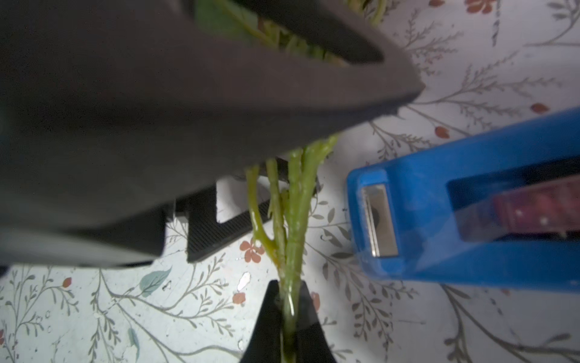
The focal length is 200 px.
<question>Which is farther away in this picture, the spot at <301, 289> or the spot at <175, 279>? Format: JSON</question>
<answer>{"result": "spot at <175, 279>"}</answer>
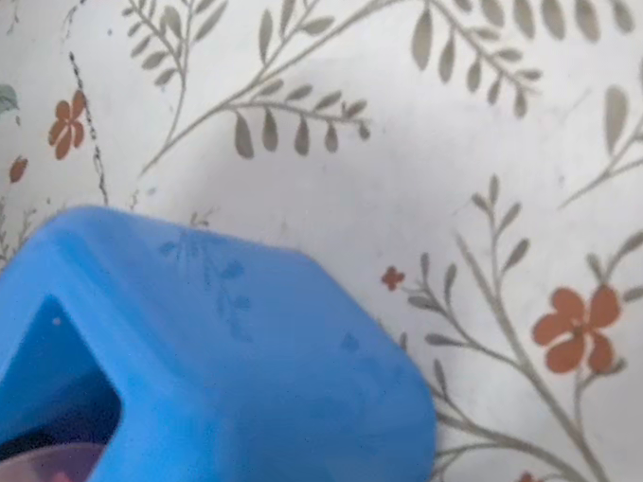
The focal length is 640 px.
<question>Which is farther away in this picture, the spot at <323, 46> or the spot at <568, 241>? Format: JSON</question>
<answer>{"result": "spot at <323, 46>"}</answer>
